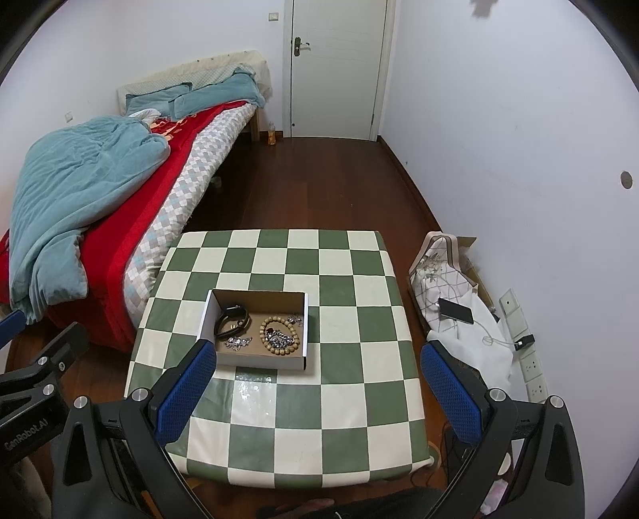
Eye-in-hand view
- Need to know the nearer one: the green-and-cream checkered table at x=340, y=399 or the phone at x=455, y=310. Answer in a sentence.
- For the green-and-cream checkered table at x=340, y=399 versus the phone at x=455, y=310, closer to the camera is the green-and-cream checkered table.
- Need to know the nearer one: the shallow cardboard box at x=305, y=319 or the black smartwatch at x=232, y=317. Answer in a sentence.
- For the shallow cardboard box at x=305, y=319 versus the black smartwatch at x=232, y=317, closer to the camera is the shallow cardboard box.
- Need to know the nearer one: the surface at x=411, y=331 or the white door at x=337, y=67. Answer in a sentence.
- For the surface at x=411, y=331 versus the white door at x=337, y=67, closer to the camera is the surface at x=411, y=331.
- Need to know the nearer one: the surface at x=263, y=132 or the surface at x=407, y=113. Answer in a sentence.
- For the surface at x=263, y=132 versus the surface at x=407, y=113, closer to the camera is the surface at x=407, y=113.
